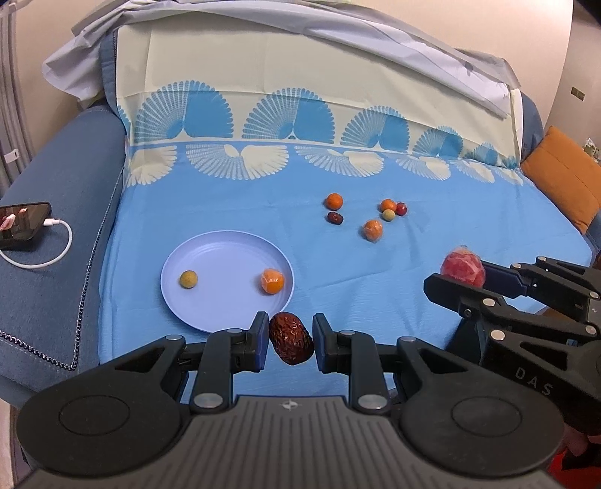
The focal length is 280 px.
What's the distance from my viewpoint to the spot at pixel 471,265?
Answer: 14.8 cm
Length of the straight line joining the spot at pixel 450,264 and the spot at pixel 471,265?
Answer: 1.4 cm
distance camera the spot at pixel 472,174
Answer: 88.5 cm
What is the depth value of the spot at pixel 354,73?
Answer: 68.6 cm
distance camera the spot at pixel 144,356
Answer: 8.1 cm
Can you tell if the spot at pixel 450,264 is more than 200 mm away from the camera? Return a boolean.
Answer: false
